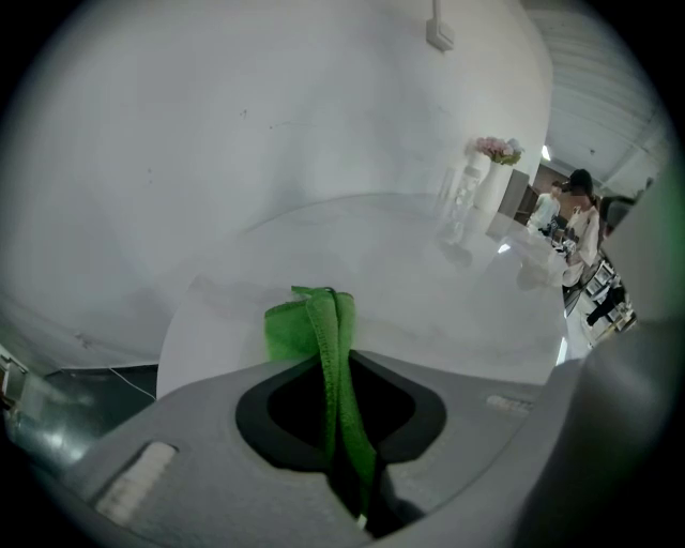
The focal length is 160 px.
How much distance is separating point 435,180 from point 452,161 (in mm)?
122

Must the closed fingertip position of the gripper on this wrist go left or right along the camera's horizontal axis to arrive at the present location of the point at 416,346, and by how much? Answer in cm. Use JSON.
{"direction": "right", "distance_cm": 6.4}

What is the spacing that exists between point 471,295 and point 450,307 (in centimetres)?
5.0

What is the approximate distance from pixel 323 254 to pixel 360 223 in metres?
0.123

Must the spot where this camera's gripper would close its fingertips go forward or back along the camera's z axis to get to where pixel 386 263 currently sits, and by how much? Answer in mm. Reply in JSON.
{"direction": "forward", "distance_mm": 108}

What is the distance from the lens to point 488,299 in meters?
0.174

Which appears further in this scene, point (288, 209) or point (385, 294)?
point (288, 209)

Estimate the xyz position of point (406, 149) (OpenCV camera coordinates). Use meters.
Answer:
(0.211, -0.384, 0.411)

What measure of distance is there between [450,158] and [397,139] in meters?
0.284

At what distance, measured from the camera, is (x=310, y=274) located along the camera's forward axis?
19.5 centimetres

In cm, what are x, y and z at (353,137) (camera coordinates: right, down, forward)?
(4.0, -35.0, 34.6)

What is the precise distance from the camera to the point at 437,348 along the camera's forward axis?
0.425 feet

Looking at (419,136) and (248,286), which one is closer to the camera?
(248,286)

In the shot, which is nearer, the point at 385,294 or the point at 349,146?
the point at 385,294

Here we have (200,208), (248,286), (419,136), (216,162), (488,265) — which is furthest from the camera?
(419,136)

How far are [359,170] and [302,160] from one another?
0.162 metres

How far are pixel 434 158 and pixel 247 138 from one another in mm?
588

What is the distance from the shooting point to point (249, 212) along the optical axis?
374 millimetres

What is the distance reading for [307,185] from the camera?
0.389 metres

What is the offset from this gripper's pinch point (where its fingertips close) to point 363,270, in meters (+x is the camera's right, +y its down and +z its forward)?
(0.024, -0.056, 0.096)

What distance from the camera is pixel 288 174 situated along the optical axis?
355 mm

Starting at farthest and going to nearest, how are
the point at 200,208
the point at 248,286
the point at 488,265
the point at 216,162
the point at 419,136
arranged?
the point at 419,136, the point at 200,208, the point at 216,162, the point at 488,265, the point at 248,286

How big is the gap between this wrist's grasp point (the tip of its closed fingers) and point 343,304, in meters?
0.031

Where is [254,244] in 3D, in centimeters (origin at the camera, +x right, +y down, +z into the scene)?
(-13.4, -4.4, 23.8)

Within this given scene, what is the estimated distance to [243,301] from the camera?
0.519 ft

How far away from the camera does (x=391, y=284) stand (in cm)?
19.0

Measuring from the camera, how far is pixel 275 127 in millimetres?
275
